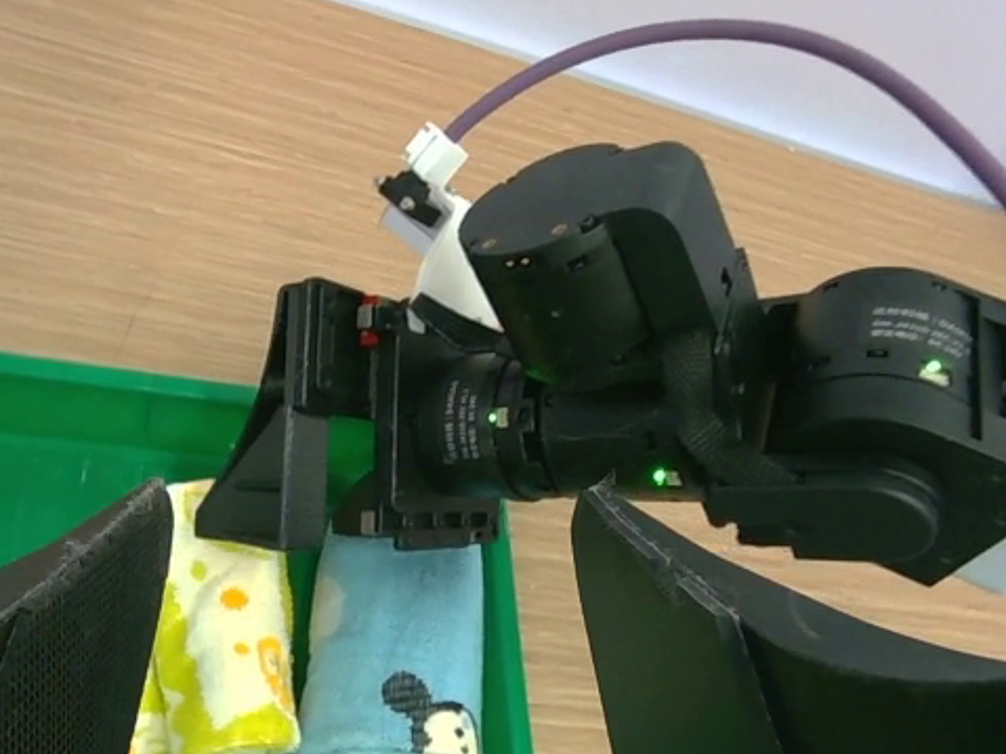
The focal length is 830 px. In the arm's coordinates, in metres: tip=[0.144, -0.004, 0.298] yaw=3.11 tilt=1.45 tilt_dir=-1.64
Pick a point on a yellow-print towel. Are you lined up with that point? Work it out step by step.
Yellow-print towel: pixel (217, 704)
Going straight down, the gripper lands at: (215, 739)
Gap right in the picture ≈ 0.000 m
Gap up in the picture ≈ 0.013 m
Picture right, in the arm's axes = (cos(yaw), sin(yaw)) = (cos(3.11), sin(3.11)) = (-1.000, 0.032)
Picture up, in the arm's axes = (-sin(yaw), cos(yaw)) = (-0.032, -1.000)
Move = gap right * picture right + gap up * picture up = 0.000 * (-1.000, 0.032) + 0.013 * (-0.032, -1.000) = (0.000, -0.013) m
Target = tip + move = (0.144, -0.004) + (0.000, -0.013) = (0.144, -0.017) m
Distance to move = sqrt(0.000^2 + (-0.013)^2) = 0.013 m
Lined up (within 0.02 m)? 0.013 < 0.02, so yes
